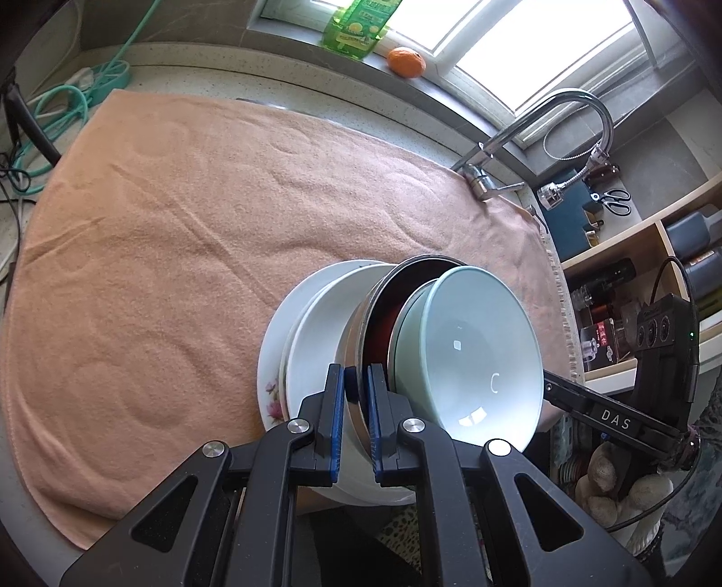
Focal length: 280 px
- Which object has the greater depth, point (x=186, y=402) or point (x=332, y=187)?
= point (x=332, y=187)
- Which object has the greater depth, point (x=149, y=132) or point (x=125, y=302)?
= point (x=149, y=132)
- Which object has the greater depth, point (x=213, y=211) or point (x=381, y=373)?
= point (x=213, y=211)
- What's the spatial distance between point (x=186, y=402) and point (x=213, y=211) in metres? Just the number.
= 0.154
